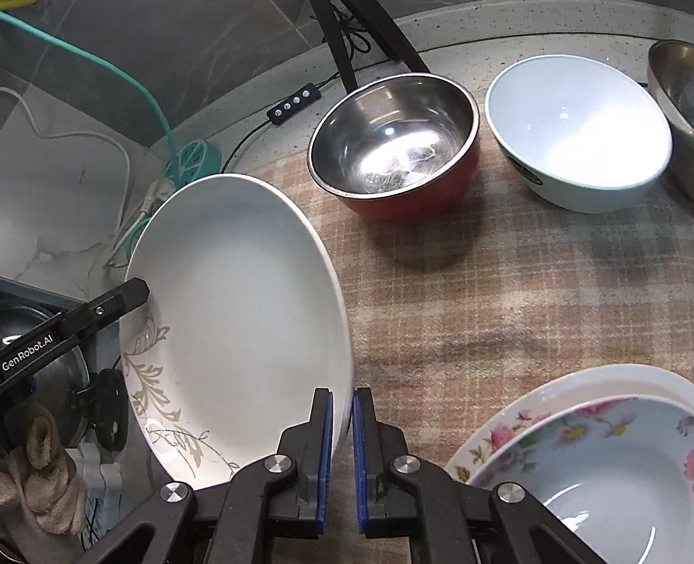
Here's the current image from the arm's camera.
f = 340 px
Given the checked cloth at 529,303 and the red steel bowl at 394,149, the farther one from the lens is the red steel bowl.
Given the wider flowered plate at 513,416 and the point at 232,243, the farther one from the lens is the point at 232,243.
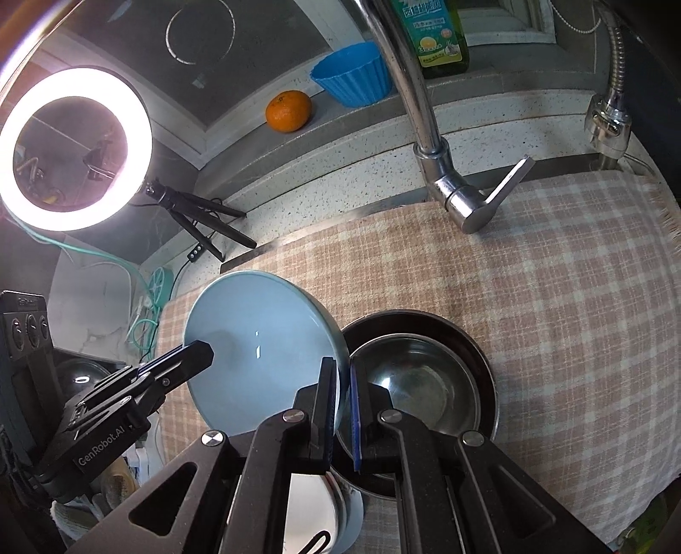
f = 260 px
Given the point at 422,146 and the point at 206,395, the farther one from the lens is the point at 422,146.
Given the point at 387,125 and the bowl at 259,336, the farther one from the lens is the point at 387,125.
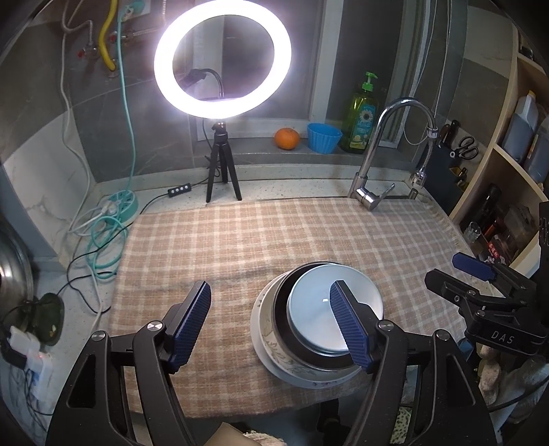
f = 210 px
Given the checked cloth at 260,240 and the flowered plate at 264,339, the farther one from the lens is the checked cloth.
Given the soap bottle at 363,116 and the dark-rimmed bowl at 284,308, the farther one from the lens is the soap bottle.
